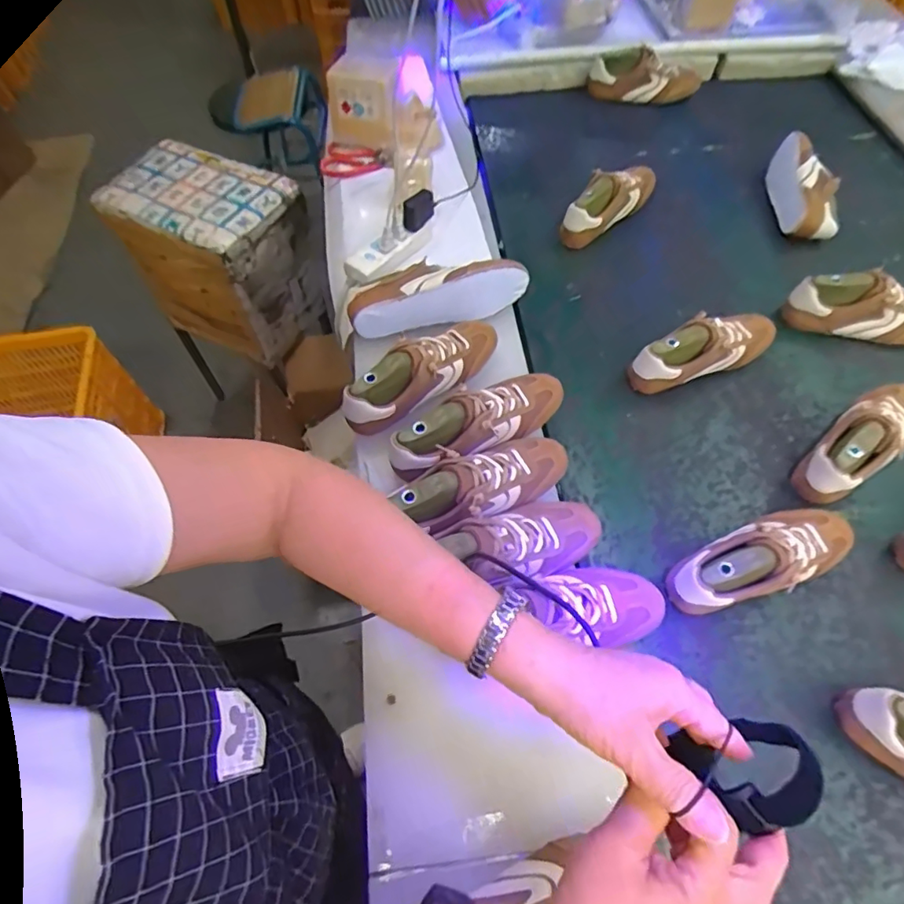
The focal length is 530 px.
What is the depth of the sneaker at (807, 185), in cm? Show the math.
Opposite edges: (800, 131), (801, 239)
Physical size across the view ≈ 19.4 cm
Size in the image = sqrt((801 - 800)^2 + (239 - 131)^2) = 108 px
Depth = focal length * physical size / size in the image = 530 * 19.4 / 108 = 95.2 cm
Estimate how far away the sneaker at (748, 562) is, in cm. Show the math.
Opposite edges: (673, 605), (845, 518)
Physical size across the view ≈ 22.2 cm
Size in the image = sqrt((845 - 673)^2 + (605 - 518)^2) = 193 px
Depth = focal length * physical size / size in the image = 530 * 22.2 / 193 = 61.0 cm
